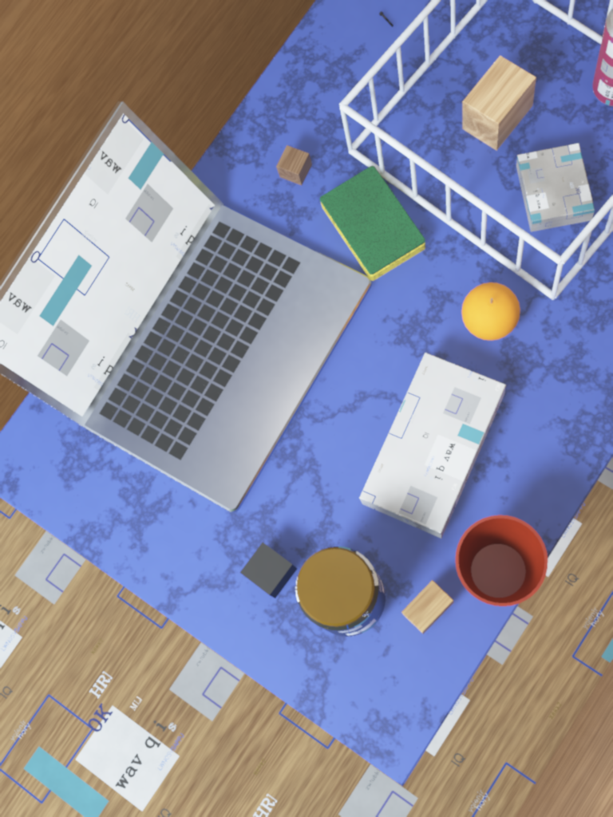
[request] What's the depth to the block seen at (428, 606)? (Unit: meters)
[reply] 1.15 meters
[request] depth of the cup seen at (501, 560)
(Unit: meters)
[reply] 1.18 meters
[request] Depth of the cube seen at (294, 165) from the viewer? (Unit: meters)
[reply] 1.30 meters
